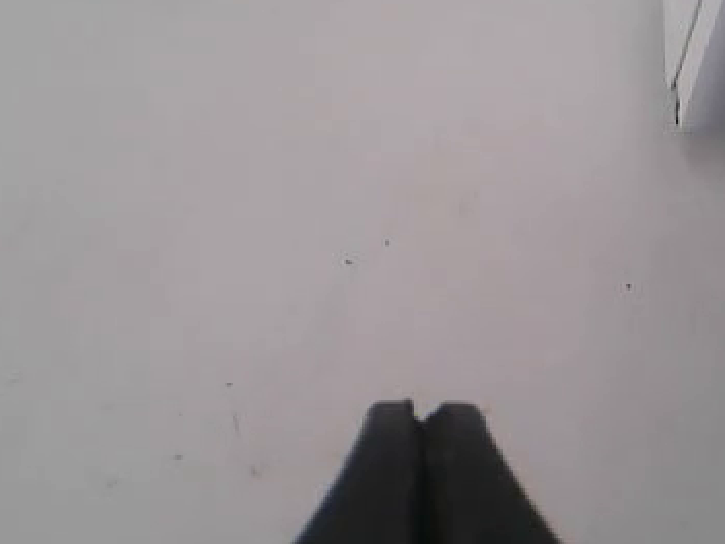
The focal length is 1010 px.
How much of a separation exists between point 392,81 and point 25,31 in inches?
5.84

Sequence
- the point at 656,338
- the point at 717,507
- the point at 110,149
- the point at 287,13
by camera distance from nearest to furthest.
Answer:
the point at 717,507 < the point at 656,338 < the point at 110,149 < the point at 287,13

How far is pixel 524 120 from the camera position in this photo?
388mm

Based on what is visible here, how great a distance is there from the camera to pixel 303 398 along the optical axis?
286mm

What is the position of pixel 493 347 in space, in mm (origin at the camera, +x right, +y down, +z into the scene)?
(39, 22, 303)

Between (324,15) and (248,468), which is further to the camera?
(324,15)

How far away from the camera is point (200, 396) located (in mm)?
285

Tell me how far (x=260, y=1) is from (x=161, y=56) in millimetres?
60

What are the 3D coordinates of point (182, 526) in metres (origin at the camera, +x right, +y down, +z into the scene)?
(-0.044, 0.062, 0.256)

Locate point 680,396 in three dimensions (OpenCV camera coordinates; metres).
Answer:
(0.092, 0.036, 0.293)

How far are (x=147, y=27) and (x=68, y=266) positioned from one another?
14.1 cm

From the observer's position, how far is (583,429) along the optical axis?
28.3 centimetres

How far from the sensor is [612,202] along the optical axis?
0.356m

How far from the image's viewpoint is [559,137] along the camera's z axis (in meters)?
0.382

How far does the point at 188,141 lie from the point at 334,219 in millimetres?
66

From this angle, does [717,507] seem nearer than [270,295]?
Yes

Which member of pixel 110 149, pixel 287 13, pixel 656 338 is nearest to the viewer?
pixel 656 338

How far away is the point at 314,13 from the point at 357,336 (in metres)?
0.188

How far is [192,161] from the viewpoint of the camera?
0.358 meters

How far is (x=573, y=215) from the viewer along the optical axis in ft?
1.145

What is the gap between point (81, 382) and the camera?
0.938ft

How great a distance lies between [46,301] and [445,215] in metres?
0.131

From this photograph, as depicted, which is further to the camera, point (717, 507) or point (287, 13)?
point (287, 13)
